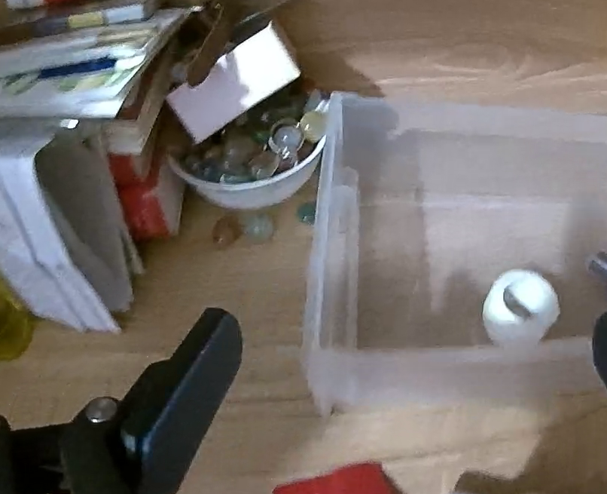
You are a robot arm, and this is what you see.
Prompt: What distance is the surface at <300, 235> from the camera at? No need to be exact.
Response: 30 centimeters

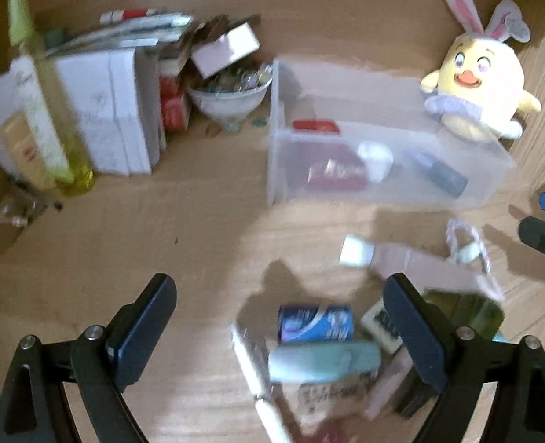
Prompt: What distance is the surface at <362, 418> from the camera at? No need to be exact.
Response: 13 centimeters

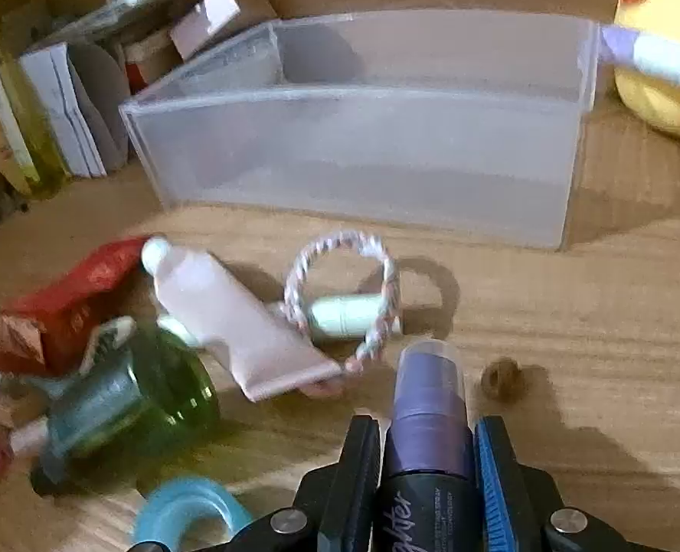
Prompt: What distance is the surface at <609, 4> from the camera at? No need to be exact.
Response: 30 centimeters

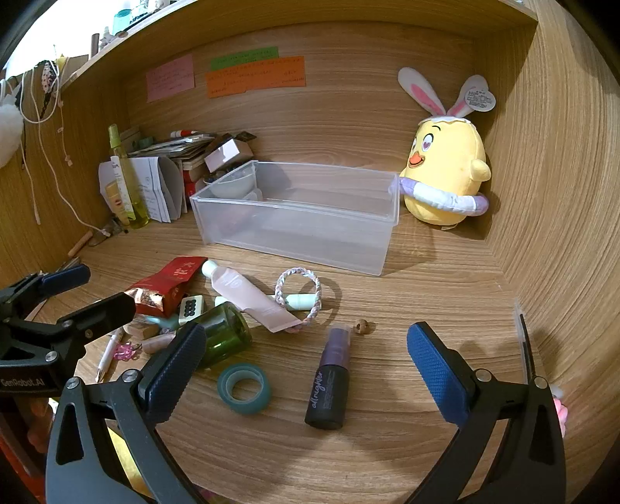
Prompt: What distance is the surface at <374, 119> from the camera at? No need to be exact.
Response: 38 centimeters

